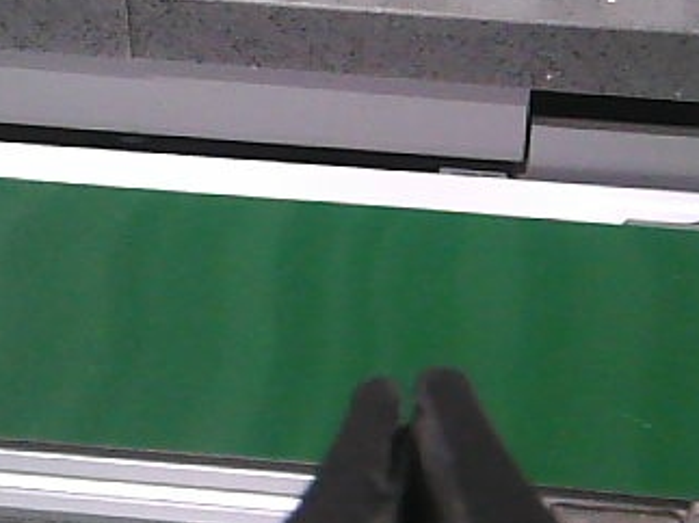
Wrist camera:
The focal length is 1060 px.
So how far away from us is the point at <693, 167> in this picture? [inches] Return JSON.
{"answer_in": 23.3}
What's the distance from my viewpoint to the point at <485, 173>? [inches] Return JSON.
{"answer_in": 24.0}
Would the point at <336, 519> be more than 2 inches from the camera in this shot? Return JSON.
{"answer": true}
